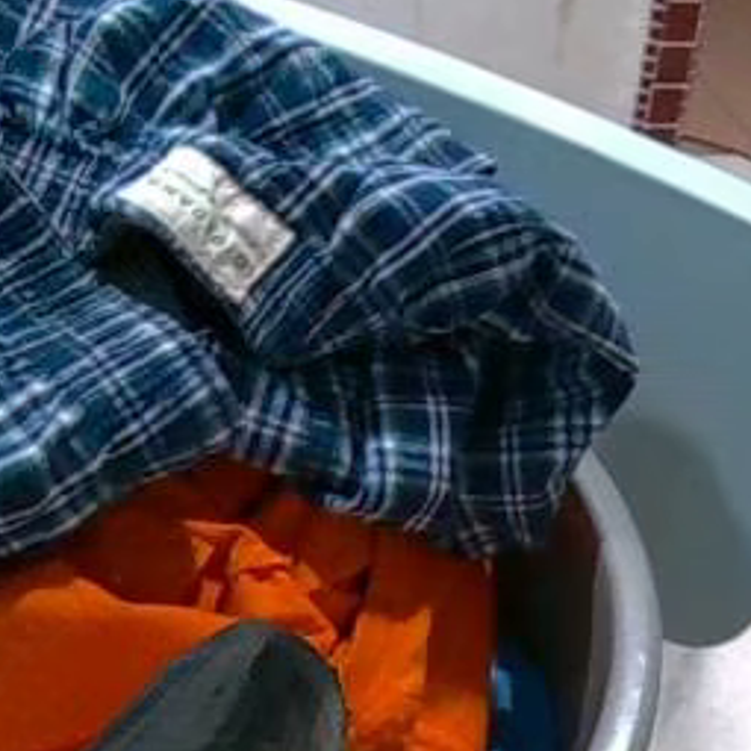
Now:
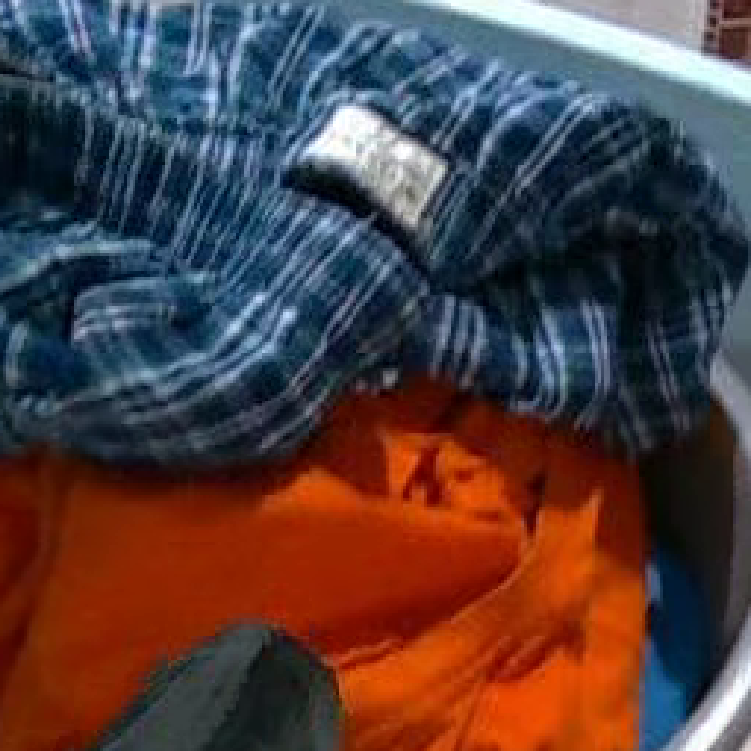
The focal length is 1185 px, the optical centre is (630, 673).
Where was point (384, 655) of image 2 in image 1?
out of view
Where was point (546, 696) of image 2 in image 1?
out of view
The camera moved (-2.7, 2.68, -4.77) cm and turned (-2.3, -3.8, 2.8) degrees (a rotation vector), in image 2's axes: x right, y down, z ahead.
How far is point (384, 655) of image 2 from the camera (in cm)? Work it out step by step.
In image 1: out of view, so can't triangulate
Estimated depth ≈ 35.4 cm
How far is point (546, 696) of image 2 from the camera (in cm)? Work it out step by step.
In image 1: out of view, so can't triangulate
Estimated depth ≈ 38.9 cm
